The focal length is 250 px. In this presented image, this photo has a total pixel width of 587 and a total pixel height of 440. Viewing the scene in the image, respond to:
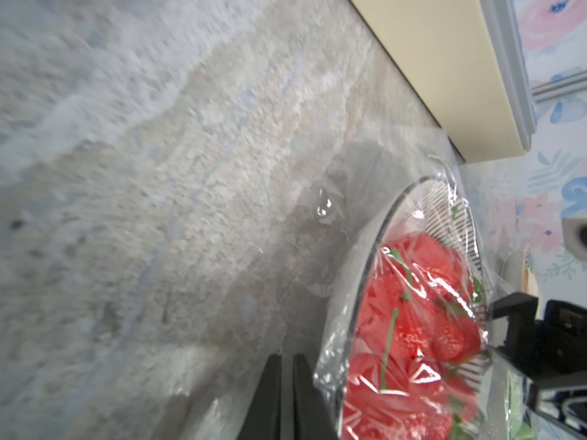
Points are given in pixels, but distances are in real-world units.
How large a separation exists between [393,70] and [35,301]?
0.228 meters

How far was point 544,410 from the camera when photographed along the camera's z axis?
14.0 centimetres

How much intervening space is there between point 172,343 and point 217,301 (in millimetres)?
18

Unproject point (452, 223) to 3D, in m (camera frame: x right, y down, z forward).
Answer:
(0.113, 0.003, 0.179)

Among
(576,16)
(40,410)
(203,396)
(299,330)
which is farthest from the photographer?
(576,16)

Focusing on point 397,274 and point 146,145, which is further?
point 397,274

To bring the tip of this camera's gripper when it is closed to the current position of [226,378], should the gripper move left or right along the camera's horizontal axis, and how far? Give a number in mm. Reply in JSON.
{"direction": "left", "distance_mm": 24}

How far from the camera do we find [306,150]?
0.409 feet

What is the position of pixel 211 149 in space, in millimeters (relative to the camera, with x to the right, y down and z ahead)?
(-31, -24, 91)

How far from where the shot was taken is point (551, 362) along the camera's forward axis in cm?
21.2

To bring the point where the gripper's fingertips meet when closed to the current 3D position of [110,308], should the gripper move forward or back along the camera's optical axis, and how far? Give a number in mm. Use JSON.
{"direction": "back", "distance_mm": 25}

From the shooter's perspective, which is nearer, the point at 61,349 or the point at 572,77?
the point at 61,349

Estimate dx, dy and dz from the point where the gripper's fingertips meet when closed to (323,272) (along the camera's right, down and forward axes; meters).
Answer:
(0.017, -0.026, 0.036)

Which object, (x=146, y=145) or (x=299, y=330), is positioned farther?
(x=299, y=330)

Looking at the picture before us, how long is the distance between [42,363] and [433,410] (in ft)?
0.536

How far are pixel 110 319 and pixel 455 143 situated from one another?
332 mm

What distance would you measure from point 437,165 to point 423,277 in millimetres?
149

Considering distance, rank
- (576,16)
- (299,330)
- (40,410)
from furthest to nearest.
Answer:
(576,16)
(299,330)
(40,410)

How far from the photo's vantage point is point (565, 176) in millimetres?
615

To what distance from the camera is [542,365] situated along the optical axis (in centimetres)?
21.5

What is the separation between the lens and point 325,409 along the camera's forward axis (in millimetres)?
67

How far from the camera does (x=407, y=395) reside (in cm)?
12.0

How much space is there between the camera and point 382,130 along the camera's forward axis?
0.581ft

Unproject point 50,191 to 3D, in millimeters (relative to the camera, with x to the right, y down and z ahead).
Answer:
(-62, -7, 62)

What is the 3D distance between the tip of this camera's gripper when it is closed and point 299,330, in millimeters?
24

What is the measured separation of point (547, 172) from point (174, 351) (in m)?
0.891

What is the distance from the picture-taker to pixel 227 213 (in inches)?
3.72
